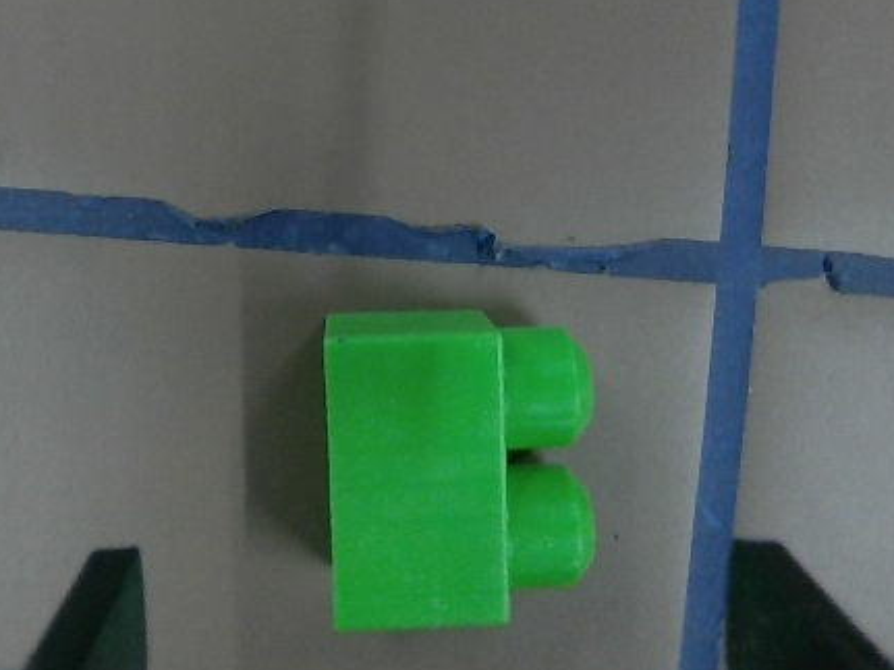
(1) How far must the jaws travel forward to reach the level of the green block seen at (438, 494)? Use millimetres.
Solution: Approx. 42 millimetres.
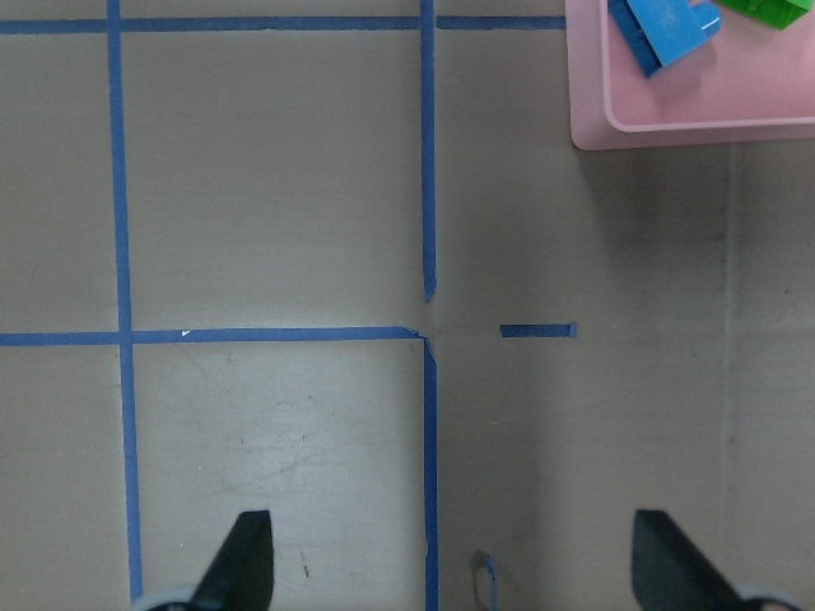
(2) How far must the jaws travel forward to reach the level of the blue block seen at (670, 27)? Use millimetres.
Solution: Approx. 293 millimetres.
